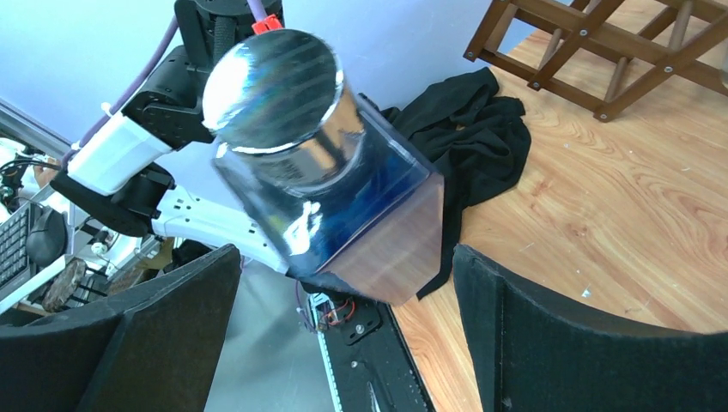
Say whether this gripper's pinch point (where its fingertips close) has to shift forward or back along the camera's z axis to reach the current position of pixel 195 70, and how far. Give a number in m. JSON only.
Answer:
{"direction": "forward", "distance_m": 0.131}

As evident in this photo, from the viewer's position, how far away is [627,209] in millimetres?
448

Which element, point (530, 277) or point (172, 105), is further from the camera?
point (530, 277)

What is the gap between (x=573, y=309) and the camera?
0.270 ft

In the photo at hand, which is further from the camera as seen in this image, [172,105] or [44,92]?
[44,92]

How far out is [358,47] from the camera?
2.344 feet

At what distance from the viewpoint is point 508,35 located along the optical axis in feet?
2.504

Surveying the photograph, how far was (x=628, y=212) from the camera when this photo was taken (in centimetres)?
44.5

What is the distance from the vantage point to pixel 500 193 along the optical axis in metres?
0.570

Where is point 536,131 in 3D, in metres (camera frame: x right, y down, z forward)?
(0.286, -0.117, 0.595)

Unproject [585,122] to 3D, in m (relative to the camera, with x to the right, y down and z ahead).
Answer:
(0.340, -0.123, 0.553)

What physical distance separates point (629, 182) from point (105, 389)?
559 millimetres

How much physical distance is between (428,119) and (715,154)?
405mm

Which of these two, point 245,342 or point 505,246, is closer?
point 505,246

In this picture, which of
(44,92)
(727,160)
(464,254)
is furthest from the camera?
(44,92)

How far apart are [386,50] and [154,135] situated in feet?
1.707

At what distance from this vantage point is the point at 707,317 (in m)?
0.351

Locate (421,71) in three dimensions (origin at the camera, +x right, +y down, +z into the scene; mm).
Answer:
(130, -279, 778)

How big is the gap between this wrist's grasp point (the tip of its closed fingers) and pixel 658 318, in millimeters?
392

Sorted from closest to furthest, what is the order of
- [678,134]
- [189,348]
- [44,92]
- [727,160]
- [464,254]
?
[189,348] < [464,254] < [727,160] < [678,134] < [44,92]

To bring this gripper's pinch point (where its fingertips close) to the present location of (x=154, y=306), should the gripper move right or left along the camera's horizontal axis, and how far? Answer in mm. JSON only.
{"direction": "left", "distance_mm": 43}

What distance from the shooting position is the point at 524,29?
771mm

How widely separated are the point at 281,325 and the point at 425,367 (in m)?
0.314

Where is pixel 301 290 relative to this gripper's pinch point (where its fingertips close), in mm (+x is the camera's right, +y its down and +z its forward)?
(-107, 148, 562)

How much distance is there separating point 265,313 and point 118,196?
14.74 inches

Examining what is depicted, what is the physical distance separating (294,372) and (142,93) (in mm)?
486

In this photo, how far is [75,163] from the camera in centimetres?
41.0
